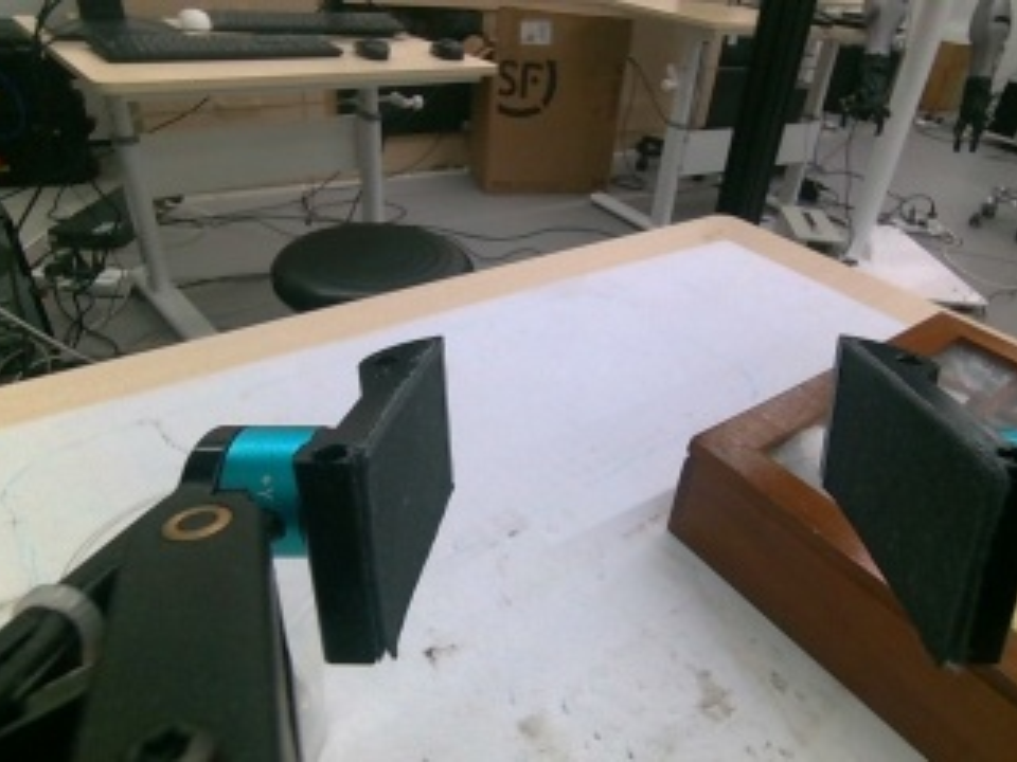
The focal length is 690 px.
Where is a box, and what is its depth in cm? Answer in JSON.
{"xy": [548, 103], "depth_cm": 250.9}
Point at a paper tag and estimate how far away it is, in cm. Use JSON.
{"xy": [535, 33], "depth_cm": 235.7}
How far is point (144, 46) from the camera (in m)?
1.23
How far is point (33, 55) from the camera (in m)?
2.08
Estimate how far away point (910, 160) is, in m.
3.71
